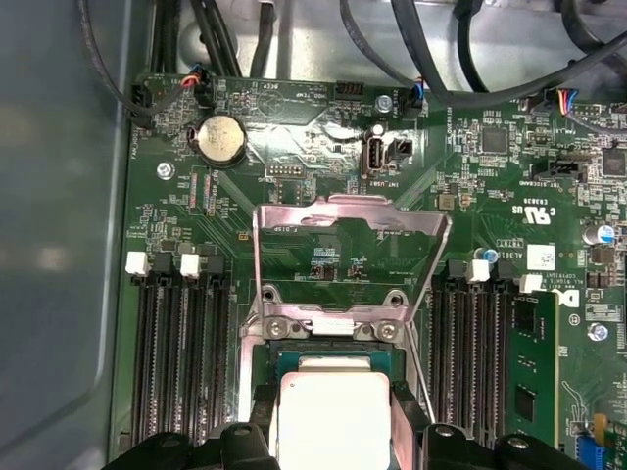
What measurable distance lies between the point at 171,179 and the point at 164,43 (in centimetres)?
7.1

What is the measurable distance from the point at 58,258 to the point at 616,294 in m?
0.23

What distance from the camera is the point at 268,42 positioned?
0.622 ft

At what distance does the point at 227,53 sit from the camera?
184 mm

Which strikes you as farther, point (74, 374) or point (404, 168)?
point (404, 168)

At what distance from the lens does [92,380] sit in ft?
0.49

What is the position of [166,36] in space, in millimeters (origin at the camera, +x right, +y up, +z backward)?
(-70, 98, -186)

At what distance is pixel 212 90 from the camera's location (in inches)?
6.59

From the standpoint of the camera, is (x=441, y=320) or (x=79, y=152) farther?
(x=441, y=320)

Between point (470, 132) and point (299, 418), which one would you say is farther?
point (470, 132)

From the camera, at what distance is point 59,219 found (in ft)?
0.40

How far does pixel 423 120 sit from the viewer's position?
17.6 centimetres

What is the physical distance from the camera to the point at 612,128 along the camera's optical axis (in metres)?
0.18

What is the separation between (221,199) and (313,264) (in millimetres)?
49

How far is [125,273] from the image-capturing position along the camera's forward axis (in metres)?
0.16

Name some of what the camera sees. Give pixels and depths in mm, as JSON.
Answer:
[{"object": "cpu cover", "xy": [345, 208], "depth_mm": 114}]

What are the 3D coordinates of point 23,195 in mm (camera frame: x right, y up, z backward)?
(-79, 12, -105)

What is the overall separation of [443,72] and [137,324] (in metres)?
0.18
